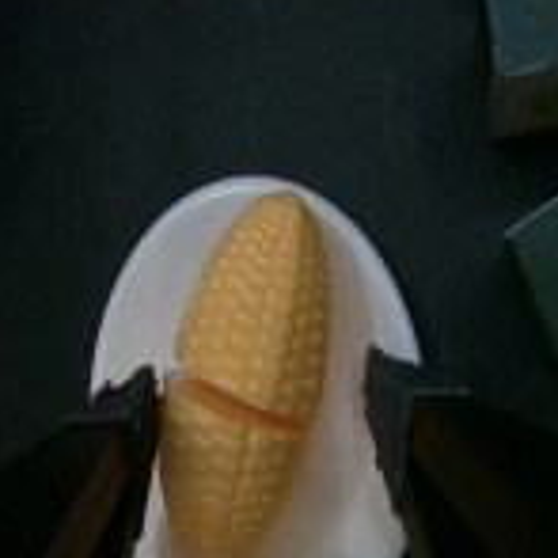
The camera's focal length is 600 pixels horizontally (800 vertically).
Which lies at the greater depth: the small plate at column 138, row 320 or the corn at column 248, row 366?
The small plate
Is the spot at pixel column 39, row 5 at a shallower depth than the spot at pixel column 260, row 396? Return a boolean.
False
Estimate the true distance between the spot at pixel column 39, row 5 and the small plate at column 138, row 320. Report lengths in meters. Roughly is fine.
0.10 m
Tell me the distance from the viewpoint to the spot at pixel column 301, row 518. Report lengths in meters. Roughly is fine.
0.16 m
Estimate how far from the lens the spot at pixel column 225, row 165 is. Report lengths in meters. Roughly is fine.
0.18 m
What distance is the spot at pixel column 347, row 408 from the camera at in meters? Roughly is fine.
0.16 m
